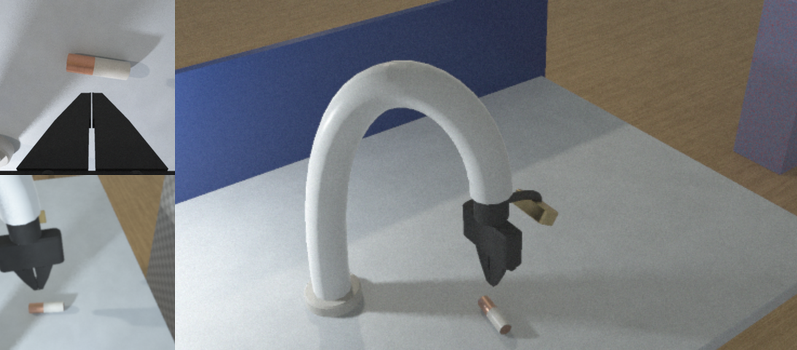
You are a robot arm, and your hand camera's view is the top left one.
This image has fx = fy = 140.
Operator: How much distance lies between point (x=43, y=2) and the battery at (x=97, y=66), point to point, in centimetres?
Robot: Roughly 8.2 centimetres
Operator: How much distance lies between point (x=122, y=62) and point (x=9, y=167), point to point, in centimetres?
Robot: Roughly 33.4 centimetres
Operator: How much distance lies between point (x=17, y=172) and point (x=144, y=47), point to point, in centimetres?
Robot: Roughly 16.0 centimetres
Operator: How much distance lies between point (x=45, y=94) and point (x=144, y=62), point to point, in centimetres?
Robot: Roughly 13.7 centimetres
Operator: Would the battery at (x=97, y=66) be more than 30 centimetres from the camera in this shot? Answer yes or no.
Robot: No
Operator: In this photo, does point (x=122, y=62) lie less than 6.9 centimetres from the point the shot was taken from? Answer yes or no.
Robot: No
